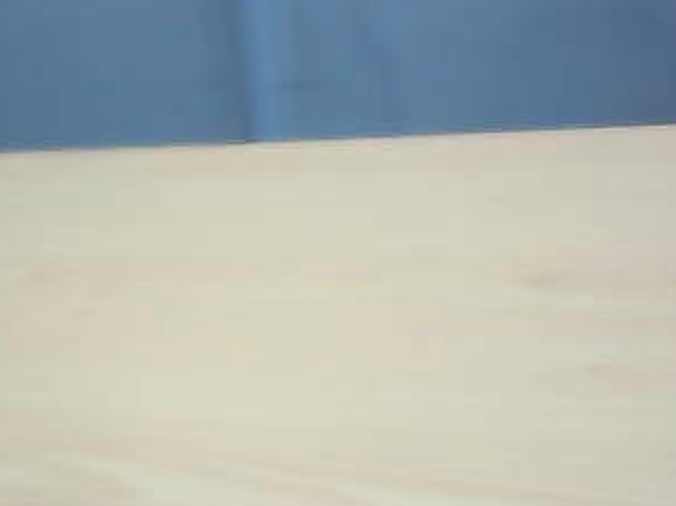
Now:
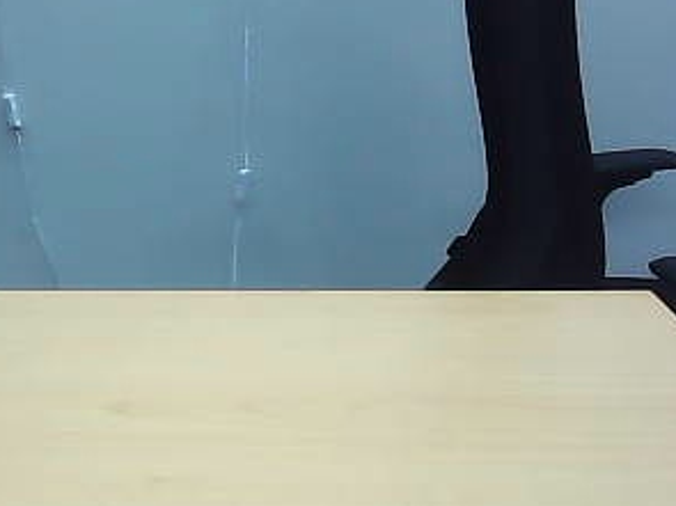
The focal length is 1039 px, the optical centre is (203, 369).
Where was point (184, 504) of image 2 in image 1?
[632, 401]
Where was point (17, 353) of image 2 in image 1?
[425, 216]
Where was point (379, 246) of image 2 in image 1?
out of view
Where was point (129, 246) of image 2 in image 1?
[479, 30]
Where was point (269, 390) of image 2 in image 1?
out of view
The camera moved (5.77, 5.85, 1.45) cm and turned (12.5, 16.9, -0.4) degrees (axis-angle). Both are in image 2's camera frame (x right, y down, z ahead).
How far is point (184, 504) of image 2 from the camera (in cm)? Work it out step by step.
In image 1: (632, 401)
Lens distortion: small
Corrected for the turn = (632, 401) rotated by (-12.5, -16.9, 0.4) degrees = (309, 626)
Parallax in x = 309 - 184 = 125 px
Pixels from centre = 309 - 203 = 106 px
Depth = (focal length * move right - pixels from centre * move ahead) / parallax = (1039 * 5.77 - 106 * 1.45) / 125 = (5995.03 - 153.7) / 125 = 5841.33 / 125 = 46.7 cm
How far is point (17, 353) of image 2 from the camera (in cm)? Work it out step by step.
In image 1: (425, 216)
Lens distortion: small
Corrected for the turn = (425, 216) rotated by (-12.5, -16.9, 0.4) degrees = (114, 447)
Parallax in x = 114 - 17 = 97 px
Pixels from centre = 114 - 203 = -89 px
Depth = (focal length * move right - pixels from centre * move ahead) / parallax = (1039 * 5.77 - (-89) * 1.45) / 97 = (5995.03 - (-129.05)) / 97 = 6124.08 / 97 = 63.1 cm
